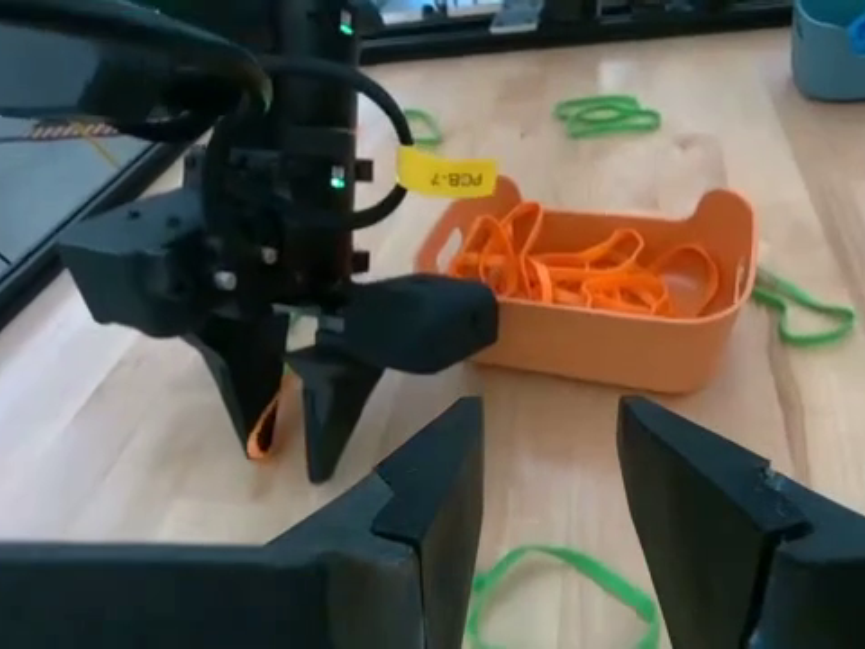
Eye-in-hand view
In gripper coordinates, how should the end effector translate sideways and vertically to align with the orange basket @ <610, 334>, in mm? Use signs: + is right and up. [38, -32]
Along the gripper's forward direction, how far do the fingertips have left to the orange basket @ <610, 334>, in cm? 13.9
